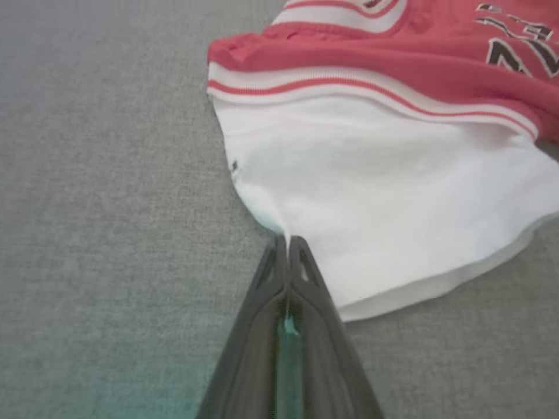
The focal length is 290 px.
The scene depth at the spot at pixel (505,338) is 8.8 cm.
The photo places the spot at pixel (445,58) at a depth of 12.9 cm.
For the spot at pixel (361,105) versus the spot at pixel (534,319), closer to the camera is the spot at pixel (534,319).
